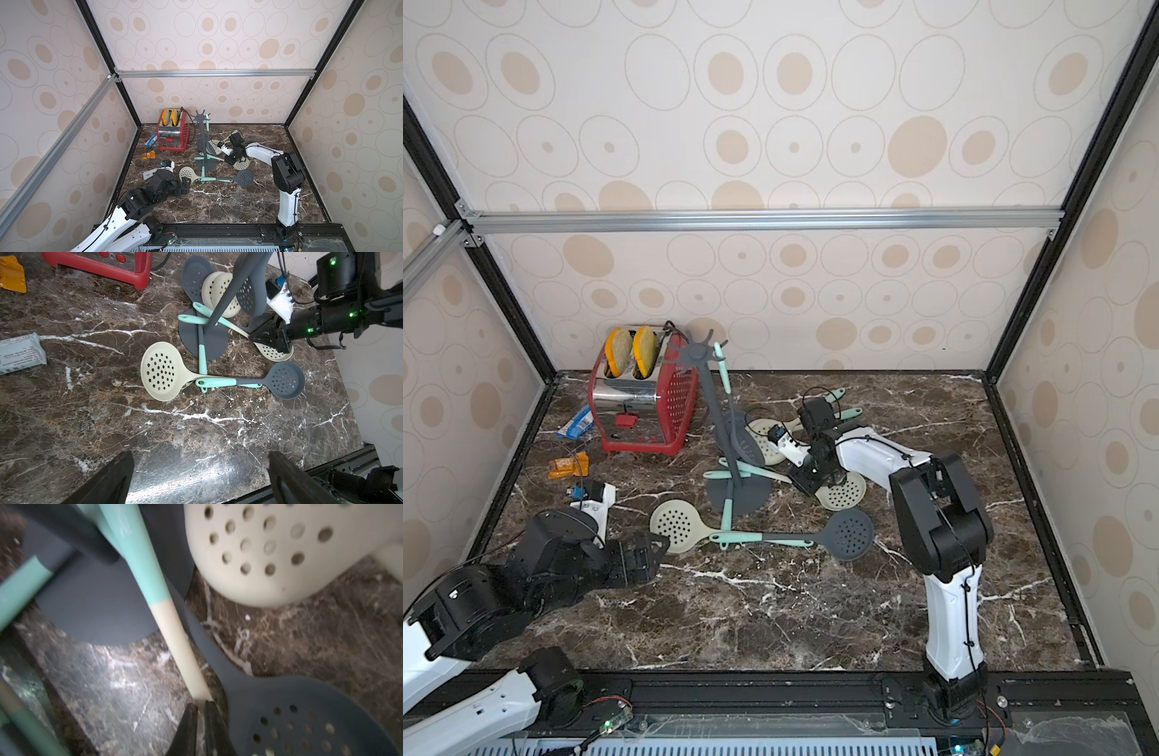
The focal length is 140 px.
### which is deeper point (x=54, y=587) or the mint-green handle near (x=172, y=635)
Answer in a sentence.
Point (x=54, y=587) lies farther out.

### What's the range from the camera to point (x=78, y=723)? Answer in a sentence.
Its depth is about 4.7in.

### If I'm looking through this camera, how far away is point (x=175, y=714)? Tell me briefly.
4.7in, roughly.

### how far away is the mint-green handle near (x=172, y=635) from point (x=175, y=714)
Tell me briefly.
Roughly 2.8in in a straight line.

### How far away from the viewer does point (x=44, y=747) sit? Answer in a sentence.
Point (x=44, y=747) sits about 4.1in away.

